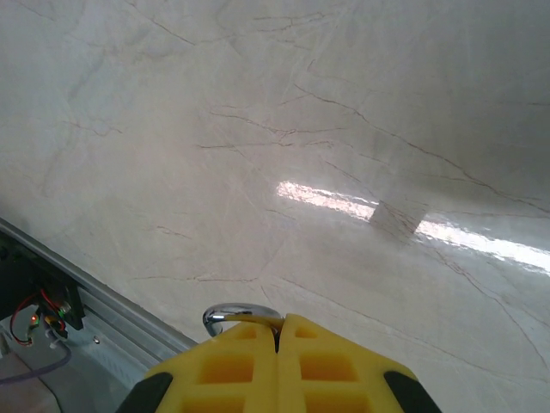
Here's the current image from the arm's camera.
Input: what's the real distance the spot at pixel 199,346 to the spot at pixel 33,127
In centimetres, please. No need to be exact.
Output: 30 cm.
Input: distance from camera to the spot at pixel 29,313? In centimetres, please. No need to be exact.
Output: 41 cm.
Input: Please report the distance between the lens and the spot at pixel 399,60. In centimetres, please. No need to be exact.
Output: 11 cm.
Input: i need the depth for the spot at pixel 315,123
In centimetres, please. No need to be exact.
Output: 14 cm.
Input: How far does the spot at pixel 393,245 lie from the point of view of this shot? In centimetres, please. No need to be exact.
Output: 14 cm.
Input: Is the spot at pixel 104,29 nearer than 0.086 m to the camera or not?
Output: No.
